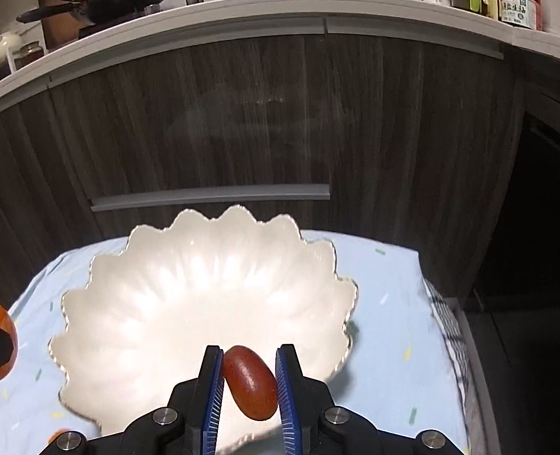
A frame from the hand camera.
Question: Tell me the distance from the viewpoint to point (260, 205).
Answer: 27.1 in

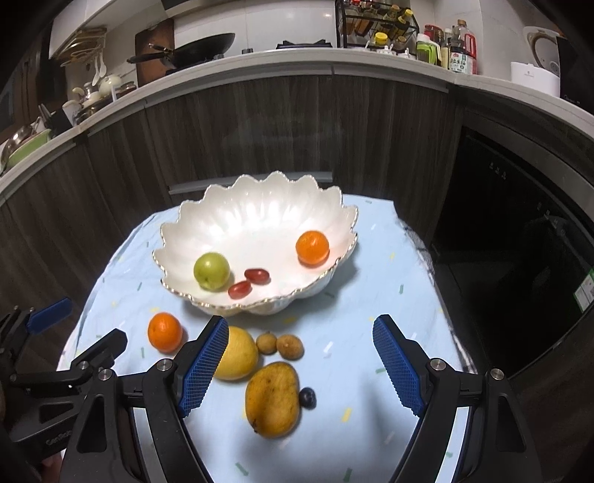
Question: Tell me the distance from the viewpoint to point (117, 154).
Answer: 22.9 in

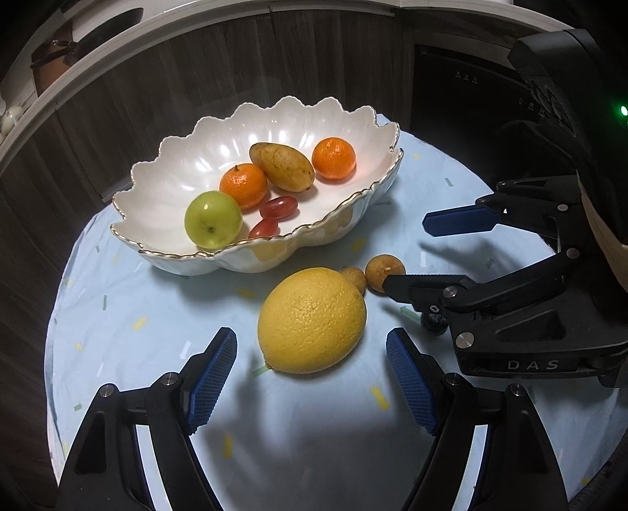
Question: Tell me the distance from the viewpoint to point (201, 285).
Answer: 7.0 in

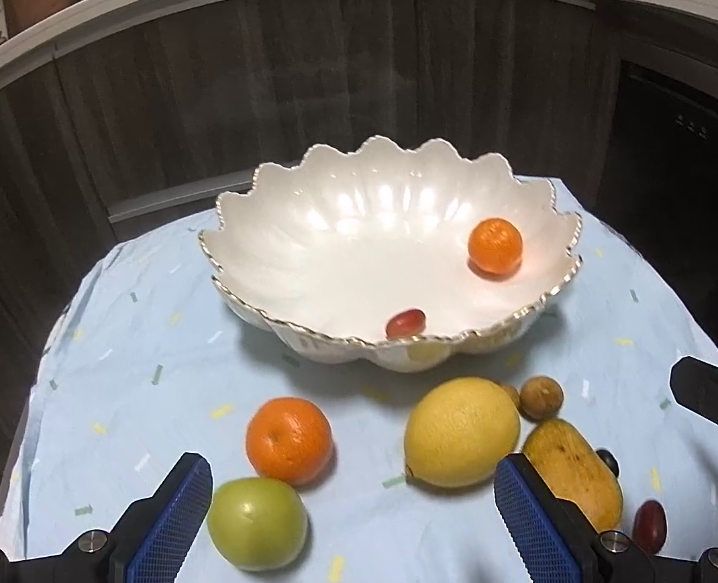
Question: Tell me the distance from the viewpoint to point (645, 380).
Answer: 9.1 in

